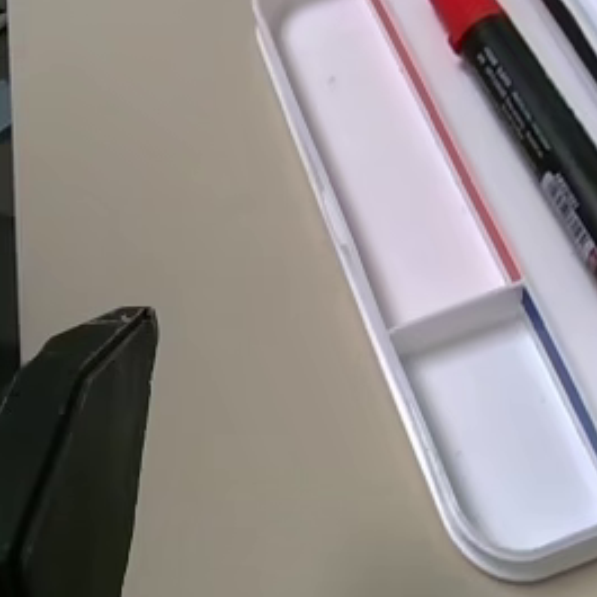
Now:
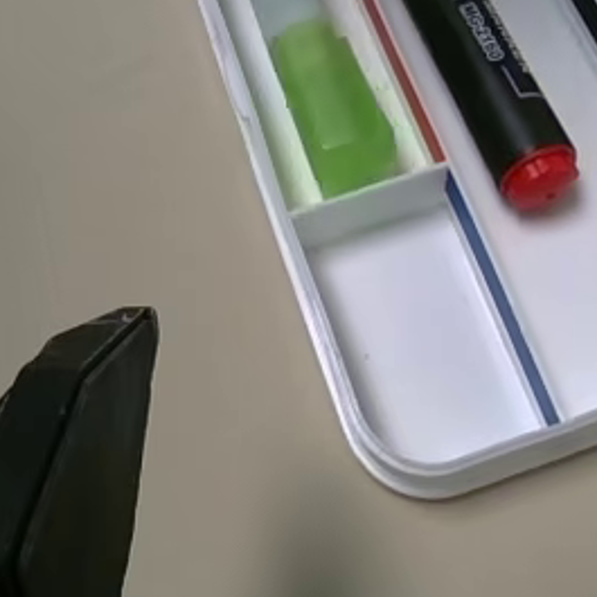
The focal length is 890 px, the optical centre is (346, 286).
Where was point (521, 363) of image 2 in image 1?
out of view
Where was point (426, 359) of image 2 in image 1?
[513, 455]
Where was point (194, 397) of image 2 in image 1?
[311, 494]
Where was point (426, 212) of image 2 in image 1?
[506, 323]
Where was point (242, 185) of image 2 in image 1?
[342, 304]
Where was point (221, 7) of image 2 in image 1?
[317, 147]
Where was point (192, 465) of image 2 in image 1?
[311, 554]
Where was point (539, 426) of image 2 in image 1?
out of view
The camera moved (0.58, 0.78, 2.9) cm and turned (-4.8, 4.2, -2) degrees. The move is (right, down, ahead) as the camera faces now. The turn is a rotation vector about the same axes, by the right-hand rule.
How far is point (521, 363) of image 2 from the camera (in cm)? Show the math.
Match in image 1: out of view, so can't triangulate
Depth by eye ≈ 17.8 cm
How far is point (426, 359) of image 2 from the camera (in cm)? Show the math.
Match in image 1: (513, 455)
Lens distortion: small
With the camera's turn undone = (513, 455) rotated by (4.8, -4.2, 2) degrees = (440, 382)
Disparity in y = 382 - 359 = 23 px
Pixels from centre = 382 - 286 = 96 px
Depth = (focal length * move down - pixels from centre * move ahead) / disparity = (890 * 0.78 - 96 * 2.9) / 23 = (694.2 - 278.4) / 23 = 415.8 / 23 = 18.1 cm
